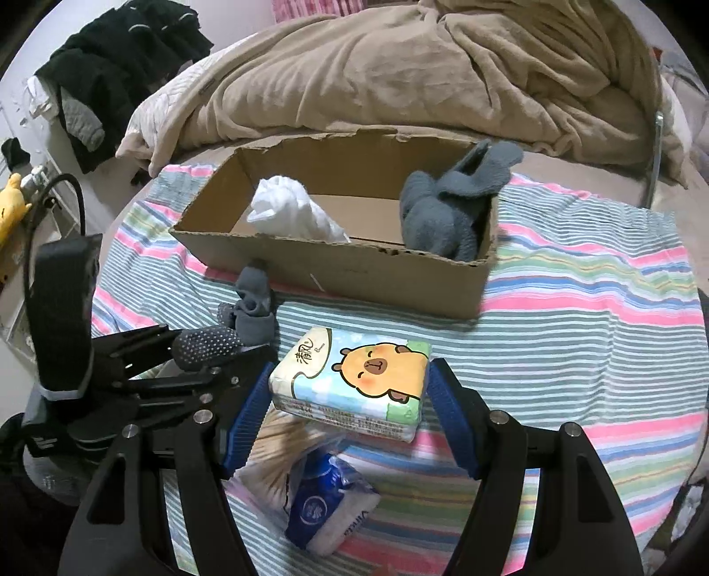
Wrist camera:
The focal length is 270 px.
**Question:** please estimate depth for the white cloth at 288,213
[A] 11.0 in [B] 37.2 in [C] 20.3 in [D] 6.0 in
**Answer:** D

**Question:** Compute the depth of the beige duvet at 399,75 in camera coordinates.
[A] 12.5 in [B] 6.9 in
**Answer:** A

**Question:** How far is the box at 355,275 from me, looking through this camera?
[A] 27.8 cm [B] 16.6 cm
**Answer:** B

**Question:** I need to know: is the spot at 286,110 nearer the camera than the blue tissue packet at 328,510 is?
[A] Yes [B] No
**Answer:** B

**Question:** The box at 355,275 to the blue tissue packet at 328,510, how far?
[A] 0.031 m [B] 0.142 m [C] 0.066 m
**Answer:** B

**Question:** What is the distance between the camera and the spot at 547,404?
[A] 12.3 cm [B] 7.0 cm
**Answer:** A

